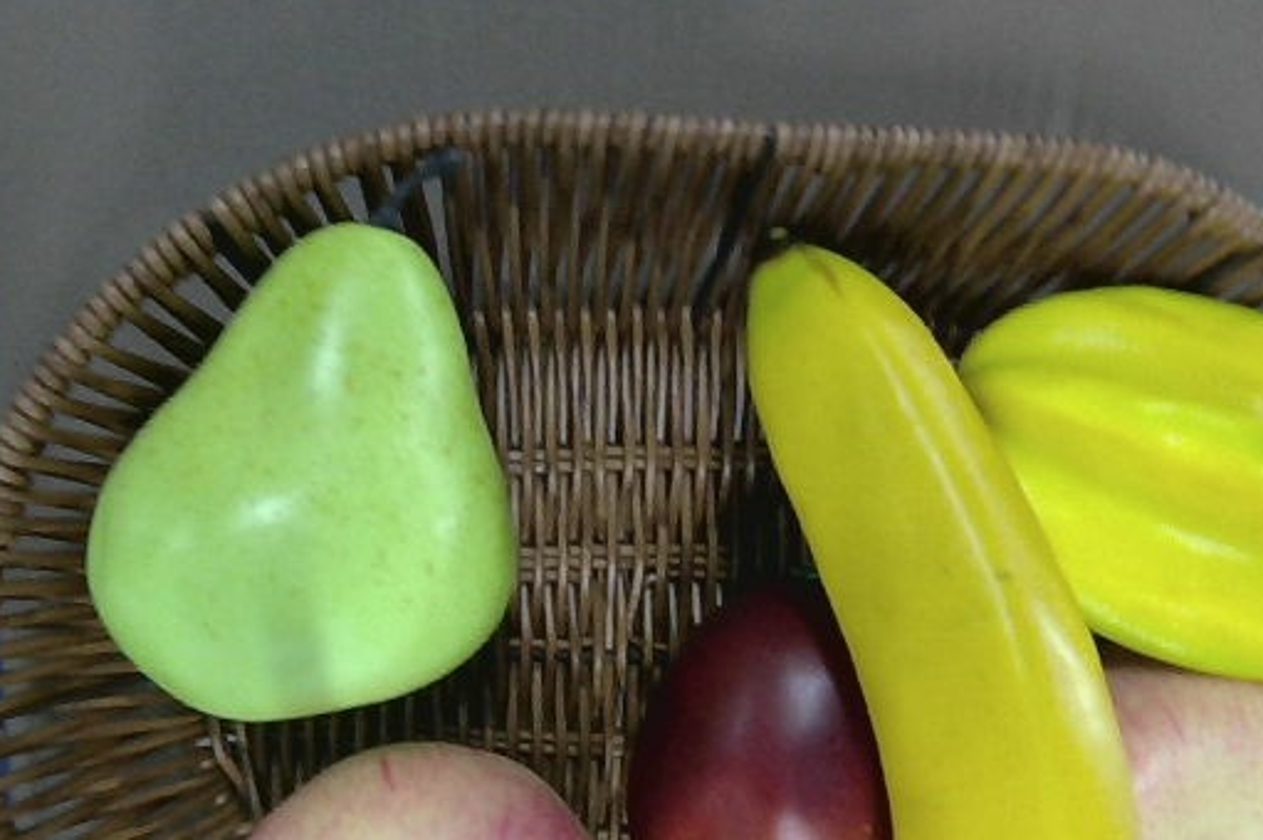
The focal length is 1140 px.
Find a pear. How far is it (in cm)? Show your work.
Location: (300, 552)
Endpoints: (88, 543), (486, 424)
Size in the image = √((486 - 88)² + (543 - 424)²) = 415 px
Actual size ≈ 7.1 cm
Depth = focal length · actual size / size in the image = 1140 · 7.1 / 415 = 19.5 cm
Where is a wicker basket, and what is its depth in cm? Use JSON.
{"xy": [591, 240], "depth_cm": 22.6}
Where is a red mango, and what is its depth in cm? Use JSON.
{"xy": [757, 796], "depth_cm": 20.6}
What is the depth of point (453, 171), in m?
0.21
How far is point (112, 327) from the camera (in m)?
0.20
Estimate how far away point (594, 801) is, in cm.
26.0
